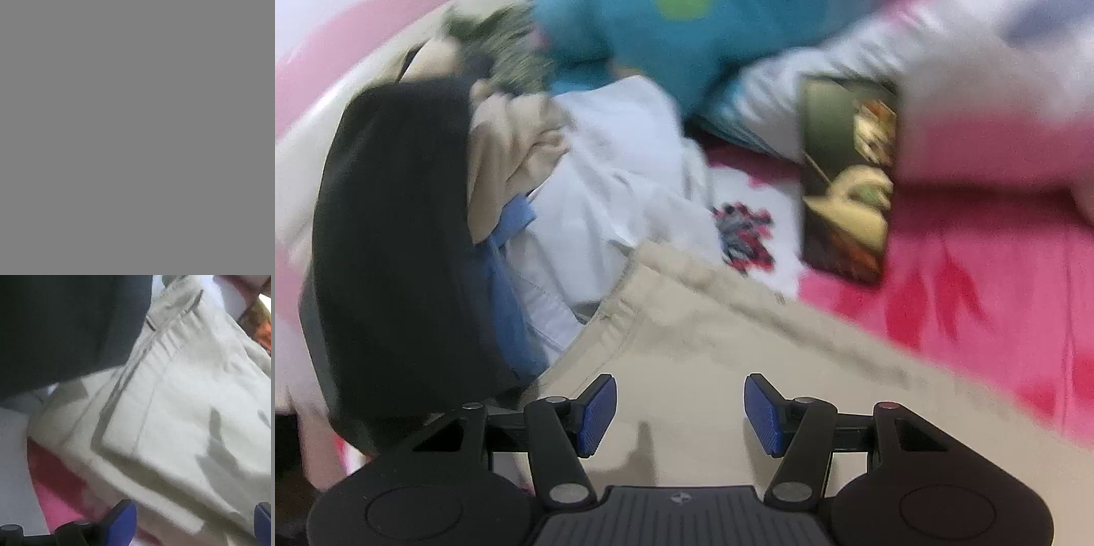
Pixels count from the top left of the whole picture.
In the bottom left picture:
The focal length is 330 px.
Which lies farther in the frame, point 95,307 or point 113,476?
point 113,476

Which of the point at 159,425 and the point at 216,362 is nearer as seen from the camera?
the point at 159,425

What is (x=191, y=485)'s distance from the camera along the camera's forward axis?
0.182 metres

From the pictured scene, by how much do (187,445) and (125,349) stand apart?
0.256ft

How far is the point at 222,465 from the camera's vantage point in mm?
207

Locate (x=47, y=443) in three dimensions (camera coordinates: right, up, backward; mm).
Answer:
(-52, -18, -187)

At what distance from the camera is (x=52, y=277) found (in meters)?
0.108

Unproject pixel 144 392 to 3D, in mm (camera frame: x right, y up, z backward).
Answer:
(6, 11, -203)

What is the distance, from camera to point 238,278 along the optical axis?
0.413 meters

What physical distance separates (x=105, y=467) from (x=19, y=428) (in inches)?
2.22

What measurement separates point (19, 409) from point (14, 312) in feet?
0.321

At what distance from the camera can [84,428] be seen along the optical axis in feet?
0.607

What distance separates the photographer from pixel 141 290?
0.456 ft

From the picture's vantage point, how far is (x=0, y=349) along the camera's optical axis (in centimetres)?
10.9

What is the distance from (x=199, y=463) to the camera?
0.197m

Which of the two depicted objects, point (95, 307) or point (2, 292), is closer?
point (2, 292)

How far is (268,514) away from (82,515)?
0.368ft

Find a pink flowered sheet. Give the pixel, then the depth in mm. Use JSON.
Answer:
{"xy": [54, 476], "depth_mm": 189}
